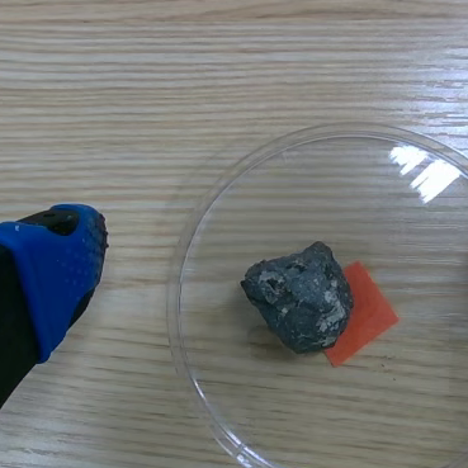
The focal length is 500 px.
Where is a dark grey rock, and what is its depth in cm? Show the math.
Pixel: (301, 294)
Endpoints: (281, 258), (326, 347)
Size in pixels = sqrt((326 - 281)**2 + (347 - 258)**2) = 100 px
Physical size ~ 2.4 cm
Depth = focal length * physical size / size in pixels = 500 * 2.4 / 100 = 12.0 cm
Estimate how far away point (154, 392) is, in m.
0.13
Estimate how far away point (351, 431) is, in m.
0.12
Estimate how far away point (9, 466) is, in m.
0.14
